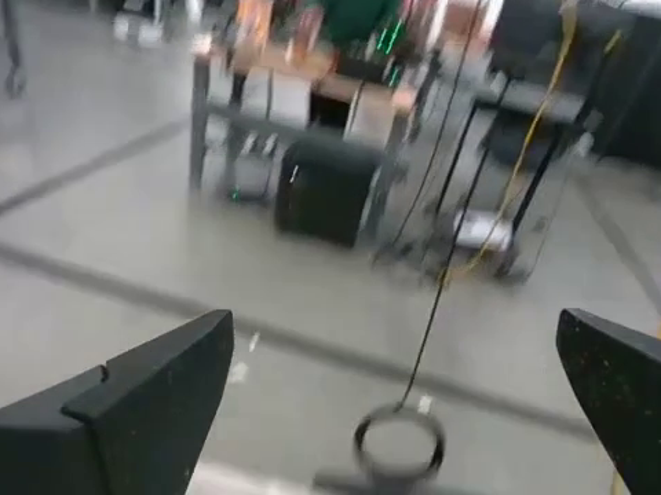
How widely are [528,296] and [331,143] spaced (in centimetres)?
143.2

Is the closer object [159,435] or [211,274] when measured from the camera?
[159,435]

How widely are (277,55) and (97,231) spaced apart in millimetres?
1257

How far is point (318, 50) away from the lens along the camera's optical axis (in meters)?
2.296

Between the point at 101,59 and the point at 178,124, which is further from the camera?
the point at 101,59

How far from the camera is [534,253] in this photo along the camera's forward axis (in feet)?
9.926

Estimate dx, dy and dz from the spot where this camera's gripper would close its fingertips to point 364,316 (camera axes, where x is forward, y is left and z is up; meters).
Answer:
(2.015, -0.148, -0.314)

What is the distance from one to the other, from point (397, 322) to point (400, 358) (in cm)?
23.6

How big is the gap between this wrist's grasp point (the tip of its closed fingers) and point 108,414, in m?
0.065

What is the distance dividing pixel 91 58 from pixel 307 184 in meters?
3.346

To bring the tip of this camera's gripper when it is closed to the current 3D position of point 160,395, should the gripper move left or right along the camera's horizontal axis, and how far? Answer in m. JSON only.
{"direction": "left", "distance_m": 0.044}

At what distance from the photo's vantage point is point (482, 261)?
2.772 m

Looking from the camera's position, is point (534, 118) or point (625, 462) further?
point (534, 118)

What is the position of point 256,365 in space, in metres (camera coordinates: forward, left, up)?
(1.736, 0.284, -0.457)

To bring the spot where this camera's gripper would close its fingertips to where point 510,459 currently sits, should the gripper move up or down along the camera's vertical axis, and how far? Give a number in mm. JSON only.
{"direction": "down", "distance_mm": 759}

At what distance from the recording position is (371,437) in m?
1.569

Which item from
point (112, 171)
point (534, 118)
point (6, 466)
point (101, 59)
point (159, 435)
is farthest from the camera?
point (101, 59)

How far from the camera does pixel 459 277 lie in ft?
8.448

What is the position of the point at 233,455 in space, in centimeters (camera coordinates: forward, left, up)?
(141.1, 30.6, -66.1)

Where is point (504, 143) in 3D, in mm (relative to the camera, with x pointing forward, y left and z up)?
(2480, -990, 590)

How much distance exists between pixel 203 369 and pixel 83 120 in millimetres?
3691

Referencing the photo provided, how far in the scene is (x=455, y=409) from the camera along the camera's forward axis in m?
1.737

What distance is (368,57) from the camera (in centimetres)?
220.0

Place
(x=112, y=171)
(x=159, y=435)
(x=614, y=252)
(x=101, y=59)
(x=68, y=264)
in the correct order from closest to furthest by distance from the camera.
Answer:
1. (x=159, y=435)
2. (x=68, y=264)
3. (x=112, y=171)
4. (x=614, y=252)
5. (x=101, y=59)

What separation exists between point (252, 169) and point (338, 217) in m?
0.971

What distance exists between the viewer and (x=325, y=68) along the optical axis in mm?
2238

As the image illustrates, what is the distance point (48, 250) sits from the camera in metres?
2.012
